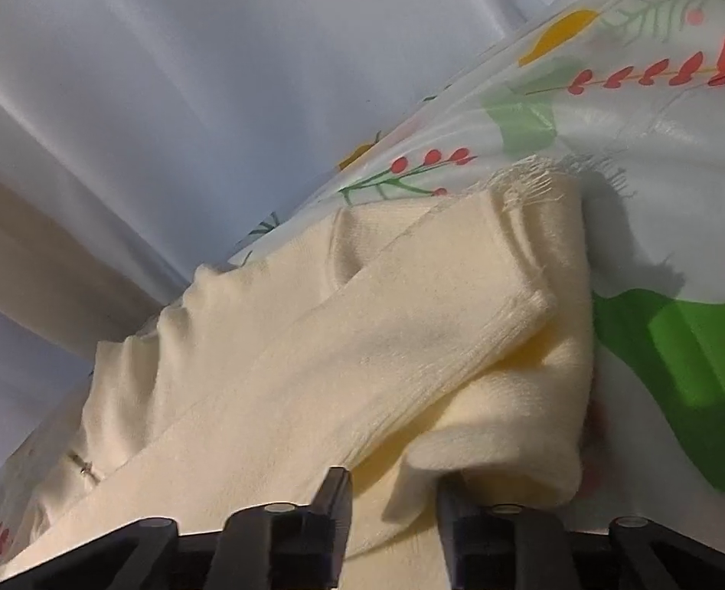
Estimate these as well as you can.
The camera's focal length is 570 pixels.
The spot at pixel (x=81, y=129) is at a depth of thirty-seven centimetres.
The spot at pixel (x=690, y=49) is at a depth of twenty-one centimetres.
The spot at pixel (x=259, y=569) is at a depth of seven centimetres.
